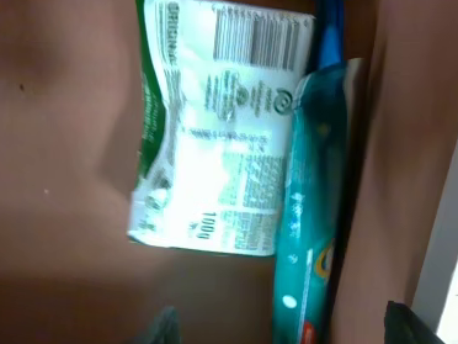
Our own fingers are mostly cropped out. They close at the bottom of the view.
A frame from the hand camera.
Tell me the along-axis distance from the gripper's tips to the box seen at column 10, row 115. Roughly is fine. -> 80 mm or so.
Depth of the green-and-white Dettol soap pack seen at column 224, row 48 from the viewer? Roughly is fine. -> Estimated at 122 mm.
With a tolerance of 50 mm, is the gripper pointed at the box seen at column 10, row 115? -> Nope.
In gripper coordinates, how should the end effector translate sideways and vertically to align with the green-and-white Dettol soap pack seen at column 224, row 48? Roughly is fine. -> You'd move 14 mm to the left and 58 mm up.
